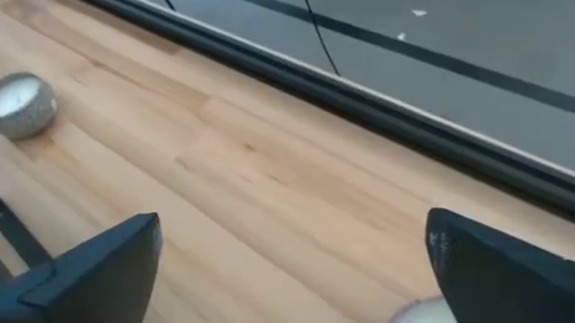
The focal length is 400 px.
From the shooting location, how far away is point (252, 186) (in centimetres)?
31.2

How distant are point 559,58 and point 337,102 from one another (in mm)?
1597

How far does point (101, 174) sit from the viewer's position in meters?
0.33

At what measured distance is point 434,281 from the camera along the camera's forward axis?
263 mm

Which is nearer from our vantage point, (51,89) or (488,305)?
(488,305)

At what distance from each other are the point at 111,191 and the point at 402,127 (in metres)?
0.24

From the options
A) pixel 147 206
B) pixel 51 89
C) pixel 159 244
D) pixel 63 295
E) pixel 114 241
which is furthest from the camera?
pixel 51 89

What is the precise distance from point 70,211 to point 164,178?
0.261 ft

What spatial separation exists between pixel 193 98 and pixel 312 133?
0.12 m

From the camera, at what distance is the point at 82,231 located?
30.0 centimetres

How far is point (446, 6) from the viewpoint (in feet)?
5.91

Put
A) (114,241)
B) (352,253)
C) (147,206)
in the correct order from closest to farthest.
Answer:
(114,241), (352,253), (147,206)

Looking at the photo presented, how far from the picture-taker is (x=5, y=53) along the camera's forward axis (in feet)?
1.45

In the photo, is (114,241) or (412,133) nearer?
(114,241)

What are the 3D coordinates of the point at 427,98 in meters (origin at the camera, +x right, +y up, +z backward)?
(0.515, 0.235, -1.516)

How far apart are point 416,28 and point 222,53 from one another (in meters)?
1.55

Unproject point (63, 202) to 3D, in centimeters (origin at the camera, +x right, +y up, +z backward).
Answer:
(-18.4, -3.4, -31.7)

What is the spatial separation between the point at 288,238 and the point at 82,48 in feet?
1.08

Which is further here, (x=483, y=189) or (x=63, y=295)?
(x=483, y=189)

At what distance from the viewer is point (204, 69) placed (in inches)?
15.52

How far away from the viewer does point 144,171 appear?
328 millimetres

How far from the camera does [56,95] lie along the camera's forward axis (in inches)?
15.42

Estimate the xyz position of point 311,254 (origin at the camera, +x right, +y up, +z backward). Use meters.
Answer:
(0.016, -0.064, -0.277)
